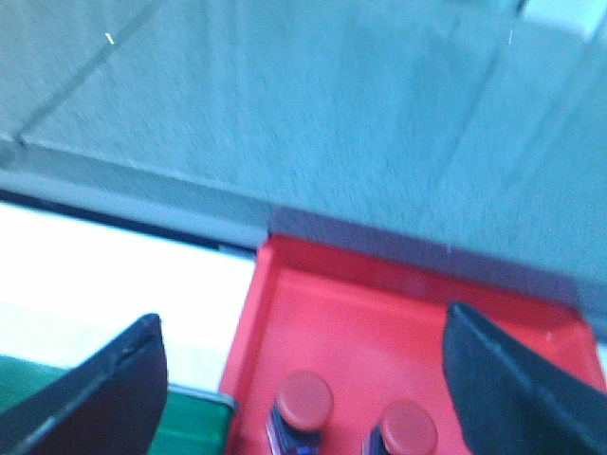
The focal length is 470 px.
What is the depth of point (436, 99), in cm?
59.5
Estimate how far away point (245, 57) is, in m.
0.58
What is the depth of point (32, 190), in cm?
46.5
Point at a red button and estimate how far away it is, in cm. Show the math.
Pixel: (304, 398)
Edges: (280, 388), (330, 413)
Span in the image = √((330 - 280)² + (413 - 388)²) = 56 px
True span ≈ 3.6 cm
Depth = focal length · true span / span in the image = 470 · 3.6 / 56 = 30.2 cm
